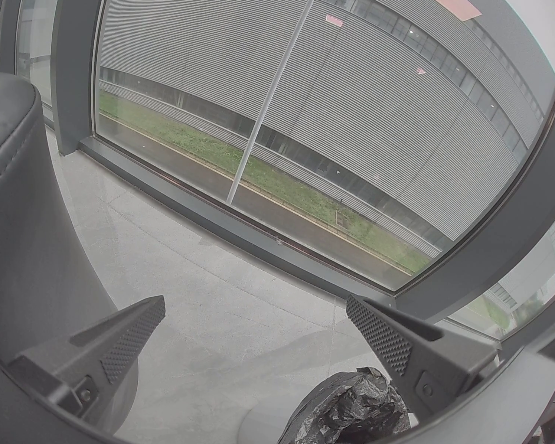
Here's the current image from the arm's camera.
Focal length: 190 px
Where along the depth axis is pixel <407, 137>, counting from the camera? Tell me briefly.
Answer:
Roughly 39.4 centimetres.
Where along the depth axis is pixel <381, 227>, counting from the camera? Tell me briefly.
Answer:
Roughly 55.2 centimetres.
Where along the depth axis is pixel <280, 75>, counting from the camera? Tell me briefly.
Answer:
Roughly 36.3 centimetres.
Where along the depth axis is pixel <148, 126>, counting from the camera? Tell me briefly.
Answer:
Roughly 49.9 centimetres.
